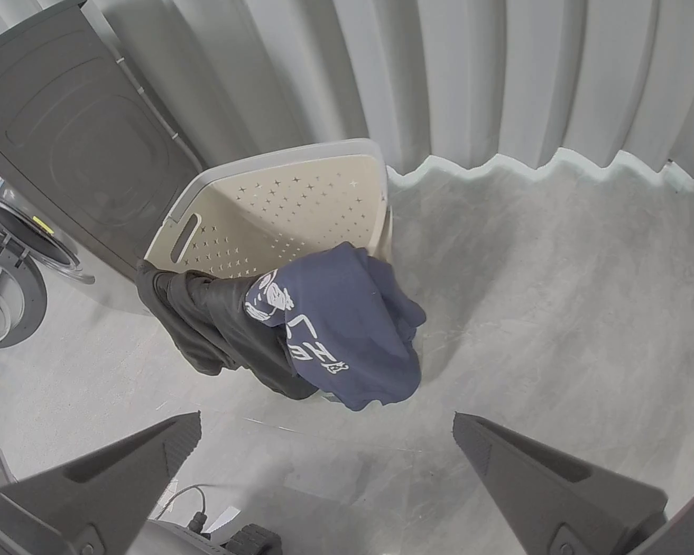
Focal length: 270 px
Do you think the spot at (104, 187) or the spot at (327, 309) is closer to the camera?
the spot at (327, 309)

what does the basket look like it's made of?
It looks like molded plastic with small cut-out holes.

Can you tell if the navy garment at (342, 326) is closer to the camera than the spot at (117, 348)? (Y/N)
Y

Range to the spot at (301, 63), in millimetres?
approximately 578 millimeters

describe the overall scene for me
A wrist or gripper camera looks down at a laundry basket on a grey floor, with two garments hanging over its near rim. A dark grey appliance with an open round door is on the left, and a pale wavy curtain or panel runs along the back. Two gripper jaws poke in from the bottom corners.

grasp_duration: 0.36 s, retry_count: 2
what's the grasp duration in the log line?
0.36 s

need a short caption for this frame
Gripper approaching clothes draped over a laundry basket

